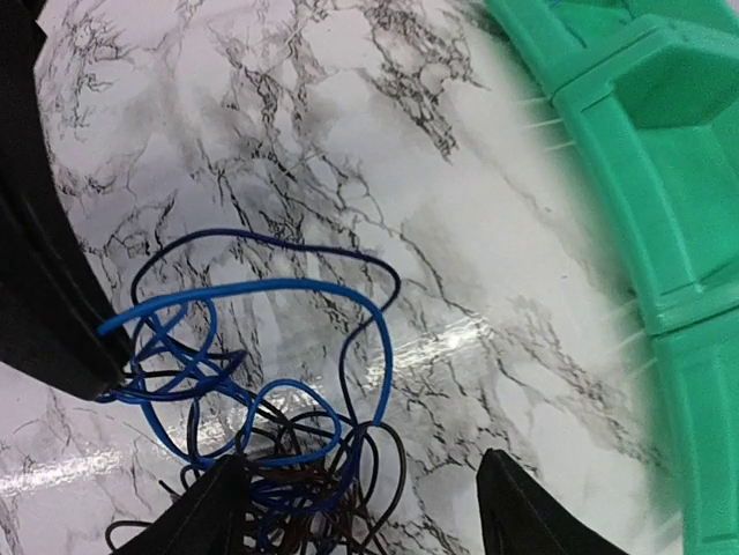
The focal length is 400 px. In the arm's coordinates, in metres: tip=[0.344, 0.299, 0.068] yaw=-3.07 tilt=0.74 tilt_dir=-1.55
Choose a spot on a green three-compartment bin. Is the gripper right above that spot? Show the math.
Green three-compartment bin: at (637, 74)
Spot straight below the gripper: (357, 447)
Gap right in the picture ≈ 0.128 m
Gap up in the picture ≈ 0.148 m
Picture right, in the arm's axes = (cos(yaw), sin(yaw)) = (cos(-3.07), sin(-3.07)) = (-0.997, -0.072)
Picture up, in the arm's axes = (-sin(yaw), cos(yaw)) = (0.072, -0.997)
Move = gap right × picture right + gap up × picture up = 0.128 × (-0.997, -0.072) + 0.148 × (0.072, -0.997) = (-0.117, -0.157) m
Goal = tip + move = (0.344, 0.299) + (-0.117, -0.157) = (0.227, 0.142) m
Distance to move = √((-0.117)² + (-0.157)²) = 0.196 m
Lined up (within 0.02 m)? 0.196 ≥ 0.02, so no
